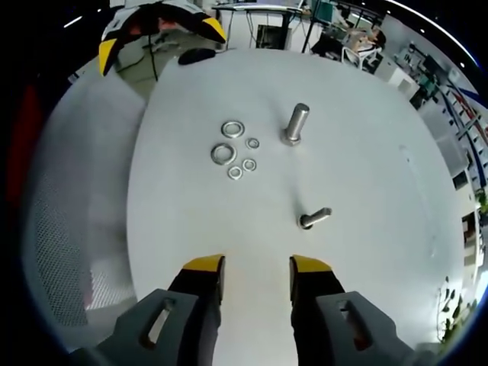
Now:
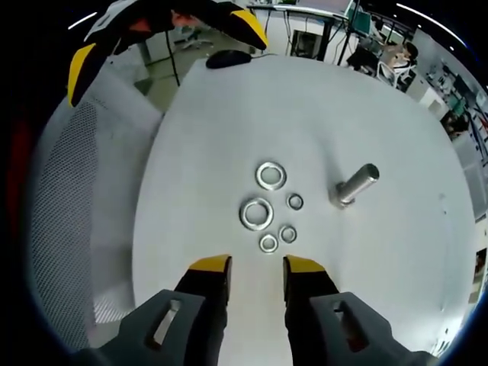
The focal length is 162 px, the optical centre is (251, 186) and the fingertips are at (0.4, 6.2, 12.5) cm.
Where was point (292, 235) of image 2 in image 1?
[253, 165]
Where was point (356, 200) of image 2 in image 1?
[302, 137]
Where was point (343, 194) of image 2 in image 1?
[289, 132]
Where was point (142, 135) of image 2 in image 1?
[129, 121]
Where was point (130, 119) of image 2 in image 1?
[119, 109]
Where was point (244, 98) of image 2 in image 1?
[210, 83]
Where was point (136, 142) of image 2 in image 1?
[125, 128]
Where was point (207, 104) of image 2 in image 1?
[182, 91]
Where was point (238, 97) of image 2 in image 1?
[205, 83]
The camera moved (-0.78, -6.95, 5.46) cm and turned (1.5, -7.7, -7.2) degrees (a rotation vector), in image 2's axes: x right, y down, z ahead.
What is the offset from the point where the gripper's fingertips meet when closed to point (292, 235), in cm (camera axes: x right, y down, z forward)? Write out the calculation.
Same point in image 1: (253, 165)
Lens distortion: small
Corrected for the turn = (253, 165) rotated by (-1.5, 7.7, 7.2) degrees = (277, 171)
Parallax in y = 171 - 235 = -64 px
Pixels from centre = 171 - 186 = -15 px
Depth = (focal length · move down - pixels from centre · move ahead) / parallax = (162 · (-6.95) - (-15) · 5.46) / (-64) = (-1125.9 - (-81.9)) / (-64) = -1044 / (-64) = 16.3 cm
Right of the camera ≈ 4.4 cm
Down from the camera ≈ 5.2 cm
Offset = (right, down, depth) - fingertips = (4.4, 5.2, 16.3) - (0.4, 6.2, 12.5) = (4.0, -1.0, 3.8) cm
Between the fingers? no
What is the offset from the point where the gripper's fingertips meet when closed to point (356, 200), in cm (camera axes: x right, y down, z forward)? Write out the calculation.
Same point in image 1: (302, 137)
Lens distortion: too large to triangulate
Depth by eye ≈ 17.1 cm
Right of the camera ≈ 13.1 cm
Down from the camera ≈ 1.7 cm
Offset = (right, down, depth) - fingertips = (13.1, 1.7, 17.1) - (0.4, 6.2, 12.5) = (12.7, -4.5, 4.6) cm
Between the fingers? no
